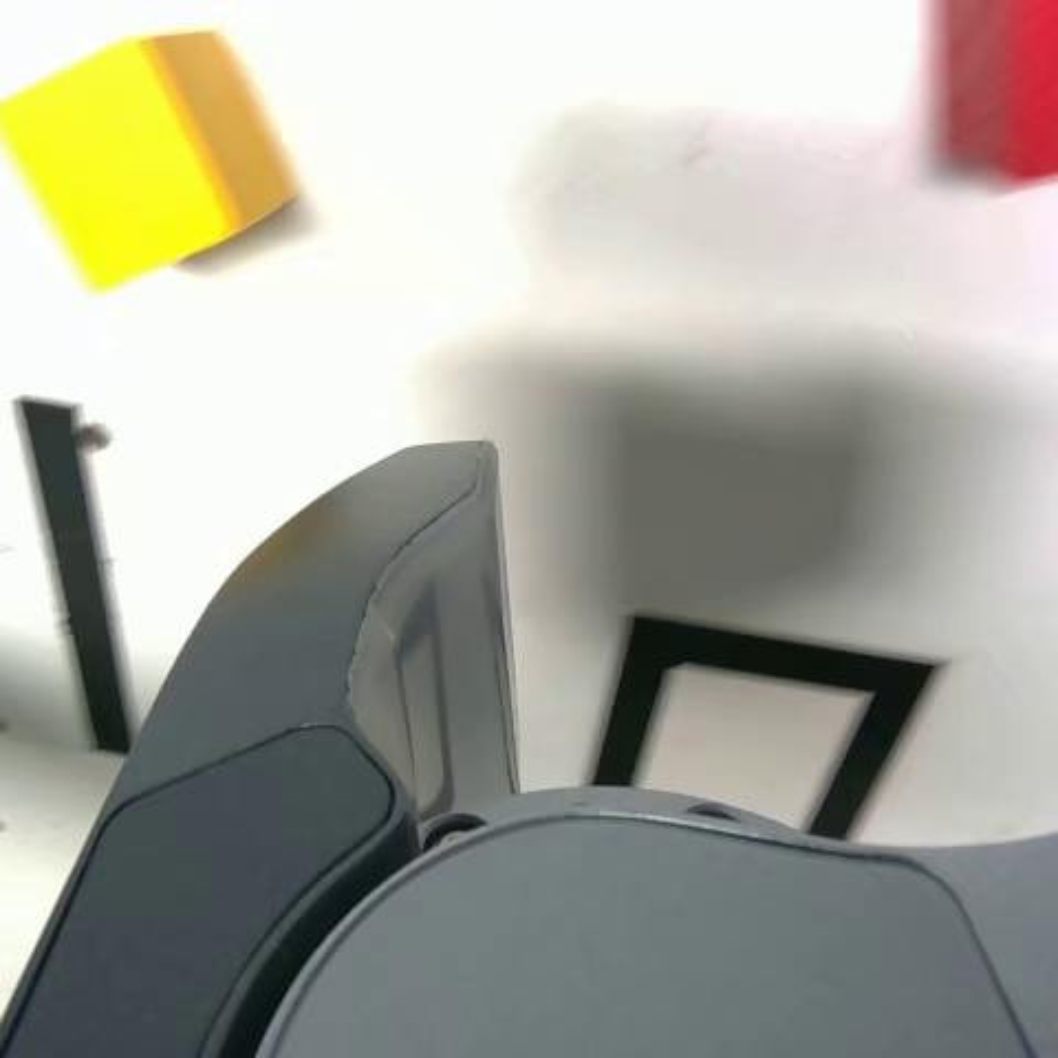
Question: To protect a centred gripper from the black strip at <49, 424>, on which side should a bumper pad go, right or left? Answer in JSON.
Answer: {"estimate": "left"}

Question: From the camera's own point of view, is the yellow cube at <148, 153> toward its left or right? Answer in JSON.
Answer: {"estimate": "left"}

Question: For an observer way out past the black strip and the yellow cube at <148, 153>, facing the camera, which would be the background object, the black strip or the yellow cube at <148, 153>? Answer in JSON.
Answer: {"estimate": "the yellow cube"}

